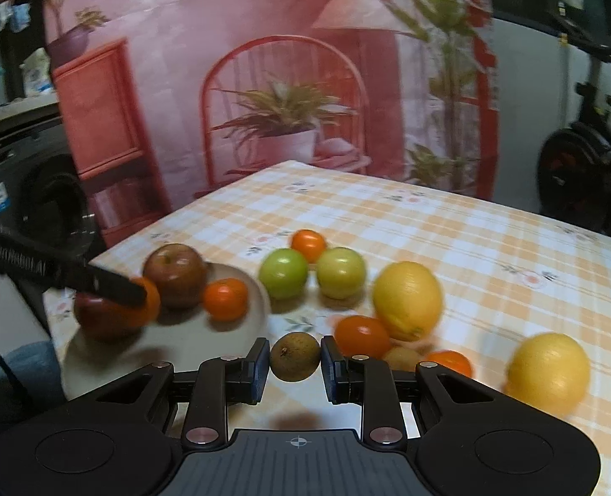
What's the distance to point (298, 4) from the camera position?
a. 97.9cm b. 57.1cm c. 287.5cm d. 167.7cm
b.

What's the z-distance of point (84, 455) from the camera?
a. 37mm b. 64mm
a.

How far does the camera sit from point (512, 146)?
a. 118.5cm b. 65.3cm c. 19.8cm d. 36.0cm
a.

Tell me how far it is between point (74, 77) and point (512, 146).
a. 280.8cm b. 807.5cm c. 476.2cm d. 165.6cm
d.

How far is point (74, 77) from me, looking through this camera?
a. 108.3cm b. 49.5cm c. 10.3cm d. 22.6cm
b.

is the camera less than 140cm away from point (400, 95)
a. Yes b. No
a.

